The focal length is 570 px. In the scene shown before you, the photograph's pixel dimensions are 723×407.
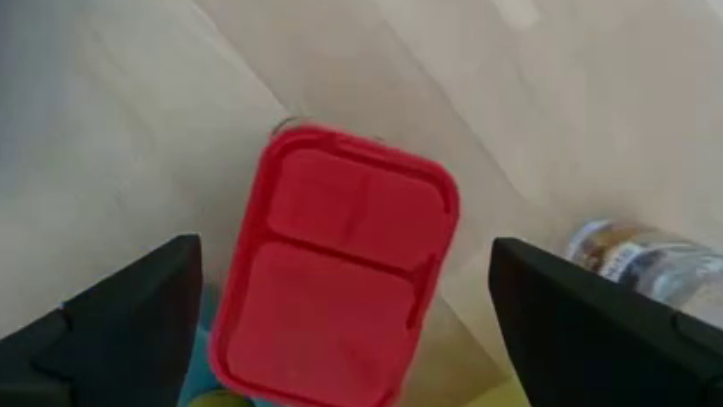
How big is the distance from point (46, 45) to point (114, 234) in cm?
7.2

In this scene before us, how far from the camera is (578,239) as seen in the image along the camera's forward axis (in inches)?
8.83

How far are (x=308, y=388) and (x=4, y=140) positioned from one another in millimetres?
145

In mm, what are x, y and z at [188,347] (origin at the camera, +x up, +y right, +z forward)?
(-24, -29, 97)

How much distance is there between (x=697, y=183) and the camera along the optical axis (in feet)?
0.750

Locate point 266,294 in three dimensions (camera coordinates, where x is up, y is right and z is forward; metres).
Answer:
(-0.021, -0.022, 0.133)

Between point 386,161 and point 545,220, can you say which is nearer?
point 386,161

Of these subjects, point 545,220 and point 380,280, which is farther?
point 545,220

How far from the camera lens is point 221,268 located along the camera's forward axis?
212 mm

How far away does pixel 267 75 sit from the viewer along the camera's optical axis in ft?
0.662

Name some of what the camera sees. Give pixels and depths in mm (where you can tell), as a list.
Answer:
- red tin [333, 275]: 133 mm
- small glass jar [663, 275]

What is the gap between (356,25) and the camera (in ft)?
0.665

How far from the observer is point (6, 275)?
0.203 meters

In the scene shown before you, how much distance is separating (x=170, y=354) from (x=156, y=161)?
13.0 cm

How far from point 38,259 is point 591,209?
0.207 m

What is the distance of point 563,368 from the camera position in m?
0.088

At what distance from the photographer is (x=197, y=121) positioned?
20.2 cm

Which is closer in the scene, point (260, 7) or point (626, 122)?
point (260, 7)
